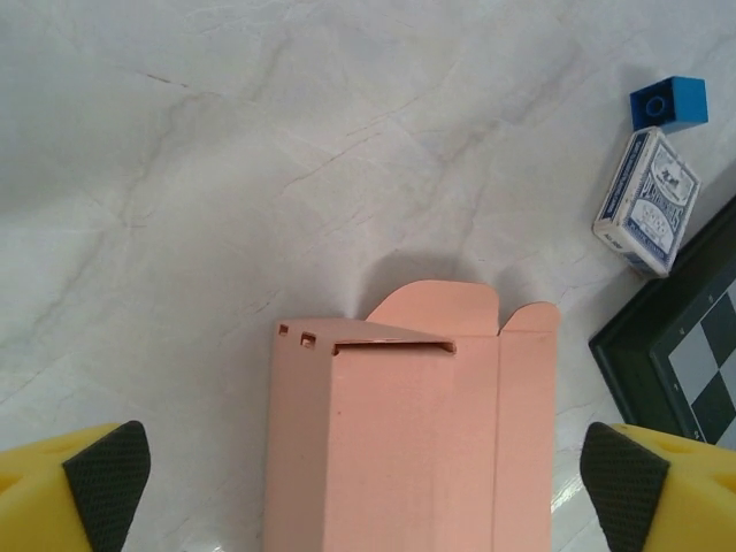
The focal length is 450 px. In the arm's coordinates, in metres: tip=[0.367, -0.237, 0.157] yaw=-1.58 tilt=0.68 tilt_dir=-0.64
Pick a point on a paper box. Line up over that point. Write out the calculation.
Paper box: at (412, 413)
Where the gripper would land: (240, 371)
Error right in the image: about 0.031 m
Error up in the image: about -0.003 m
Image right, in the arm's axes = (cos(yaw), sin(yaw)) = (cos(-1.58), sin(-1.58)) = (-0.009, -1.000)
Image up, in the arm's axes = (-sin(yaw), cos(yaw)) = (1.000, -0.009)
Move = error right * image right + error up * image up = 0.031 * (-0.009, -1.000) + (-0.003) * (1.000, -0.009) = (-0.003, -0.031) m
New position = tip + move = (0.367, -0.237) + (-0.003, -0.031) = (0.364, -0.268) m
Length of the move = sqrt((-0.003)^2 + (-0.031)^2) = 0.031 m
Lined up to begin with (within 0.02 m)? 0.031 >= 0.02, so no
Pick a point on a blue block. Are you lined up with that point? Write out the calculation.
Blue block: at (673, 104)
Where the gripper would land: (240, 371)
Error right in the image: about 0.292 m
Error up in the image: about 0.174 m
Image right, in the arm's axes = (cos(yaw), sin(yaw)) = (cos(-1.58), sin(-1.58)) = (-0.009, -1.000)
Image up, in the arm's axes = (-sin(yaw), cos(yaw)) = (1.000, -0.009)
Move = error right * image right + error up * image up = 0.292 * (-0.009, -1.000) + 0.174 * (1.000, -0.009) = (0.171, -0.294) m
New position = tip + move = (0.367, -0.237) + (0.171, -0.294) = (0.538, -0.531) m
Length of the move = sqrt(0.171^2 + (-0.294)^2) = 0.340 m
Lined up (within 0.02 m)? 0.340 >= 0.02, so no
